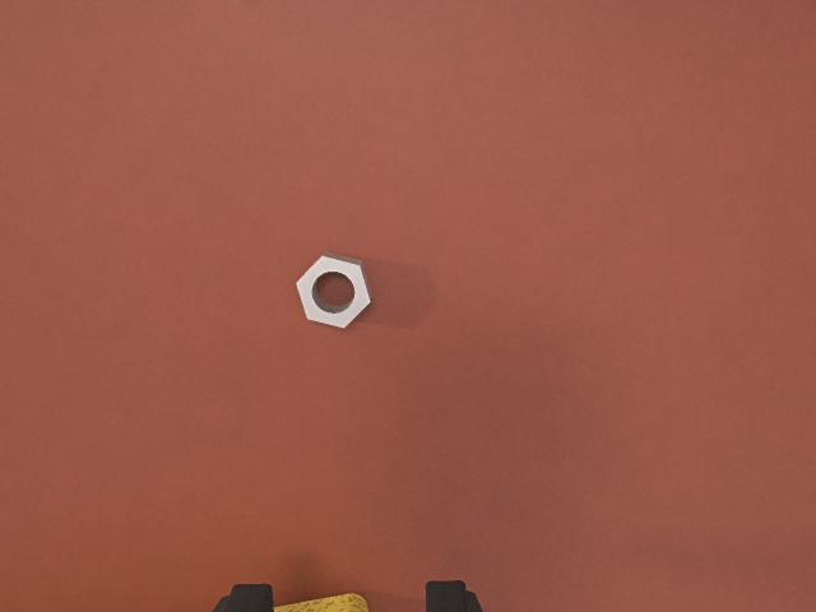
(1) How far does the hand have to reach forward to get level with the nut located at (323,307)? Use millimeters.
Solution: 33 millimeters
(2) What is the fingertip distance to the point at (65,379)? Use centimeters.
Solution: 8 centimeters
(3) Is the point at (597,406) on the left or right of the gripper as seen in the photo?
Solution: right
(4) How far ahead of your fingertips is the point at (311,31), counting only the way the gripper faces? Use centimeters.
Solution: 4 centimeters
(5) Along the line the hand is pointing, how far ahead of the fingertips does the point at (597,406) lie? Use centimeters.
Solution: 4 centimeters
